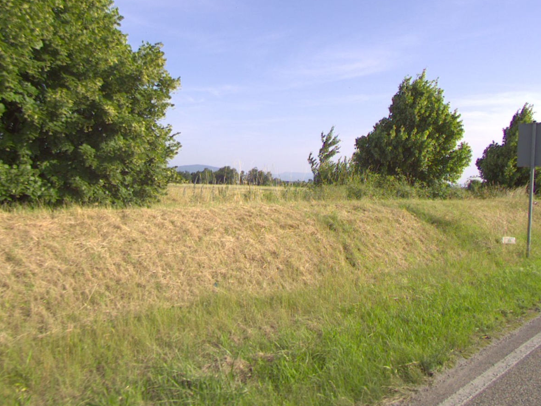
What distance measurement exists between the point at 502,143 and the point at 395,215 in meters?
26.0

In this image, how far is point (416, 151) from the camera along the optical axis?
18.3m

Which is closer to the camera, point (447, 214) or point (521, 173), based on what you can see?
point (447, 214)

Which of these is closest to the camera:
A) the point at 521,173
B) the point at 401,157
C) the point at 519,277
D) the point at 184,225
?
the point at 184,225

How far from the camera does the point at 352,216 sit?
8523mm

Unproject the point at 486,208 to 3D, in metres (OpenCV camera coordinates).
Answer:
(5.90, 0.13, 13.58)

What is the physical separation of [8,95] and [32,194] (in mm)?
1165

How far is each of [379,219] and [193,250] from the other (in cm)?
469

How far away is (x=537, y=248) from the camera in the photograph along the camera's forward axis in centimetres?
1071

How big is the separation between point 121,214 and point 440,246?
6.40 m

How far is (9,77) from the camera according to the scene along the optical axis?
462cm

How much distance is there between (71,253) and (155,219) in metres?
1.55

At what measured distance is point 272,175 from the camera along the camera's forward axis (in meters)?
11.5

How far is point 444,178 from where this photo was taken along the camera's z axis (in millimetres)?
17203

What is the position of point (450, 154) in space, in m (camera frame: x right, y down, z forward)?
(6.30, -1.68, 17.23)

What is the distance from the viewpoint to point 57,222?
15.4ft

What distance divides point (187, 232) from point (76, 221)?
135cm

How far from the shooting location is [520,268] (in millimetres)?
8670

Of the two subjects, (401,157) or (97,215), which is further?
(401,157)

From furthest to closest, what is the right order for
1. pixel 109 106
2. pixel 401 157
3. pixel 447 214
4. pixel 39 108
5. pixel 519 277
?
pixel 401 157
pixel 447 214
pixel 519 277
pixel 109 106
pixel 39 108

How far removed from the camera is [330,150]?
49749 millimetres

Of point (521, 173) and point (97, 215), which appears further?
point (521, 173)

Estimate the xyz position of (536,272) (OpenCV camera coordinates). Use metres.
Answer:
(4.49, 1.14, 8.55)
